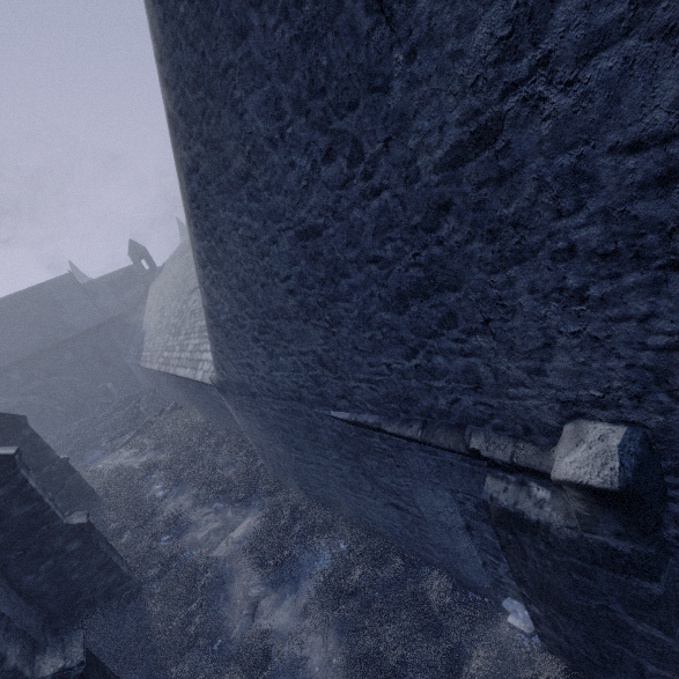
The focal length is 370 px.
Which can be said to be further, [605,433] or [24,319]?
[24,319]

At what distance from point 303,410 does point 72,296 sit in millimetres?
44217

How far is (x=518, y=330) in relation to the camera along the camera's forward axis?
233 centimetres

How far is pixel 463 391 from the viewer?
3.07 meters

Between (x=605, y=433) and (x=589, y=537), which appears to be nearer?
(x=605, y=433)

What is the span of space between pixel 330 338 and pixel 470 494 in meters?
2.22

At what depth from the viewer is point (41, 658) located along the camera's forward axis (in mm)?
3924

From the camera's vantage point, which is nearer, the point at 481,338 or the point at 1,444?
the point at 481,338

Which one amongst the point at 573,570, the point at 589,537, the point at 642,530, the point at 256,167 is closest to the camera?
the point at 642,530

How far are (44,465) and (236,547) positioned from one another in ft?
28.4

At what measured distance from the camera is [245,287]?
5.00 m

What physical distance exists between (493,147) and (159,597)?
8.84 m

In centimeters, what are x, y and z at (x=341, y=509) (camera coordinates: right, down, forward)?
(5, 320, 684)

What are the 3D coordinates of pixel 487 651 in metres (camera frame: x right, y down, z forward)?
(1.65, 3.49, 3.97)

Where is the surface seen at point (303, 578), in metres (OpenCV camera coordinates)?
(-0.61, 4.17, 6.32)

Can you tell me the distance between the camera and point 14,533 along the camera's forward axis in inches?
270

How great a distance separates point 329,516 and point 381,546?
5.08ft

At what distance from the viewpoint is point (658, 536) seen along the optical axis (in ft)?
7.06

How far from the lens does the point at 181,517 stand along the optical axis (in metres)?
10.0

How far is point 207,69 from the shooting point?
134 inches

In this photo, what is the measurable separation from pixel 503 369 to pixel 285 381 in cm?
368

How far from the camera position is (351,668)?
4.52 m

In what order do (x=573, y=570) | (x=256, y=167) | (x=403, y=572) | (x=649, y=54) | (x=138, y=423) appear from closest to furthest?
(x=649, y=54) < (x=573, y=570) < (x=256, y=167) < (x=403, y=572) < (x=138, y=423)
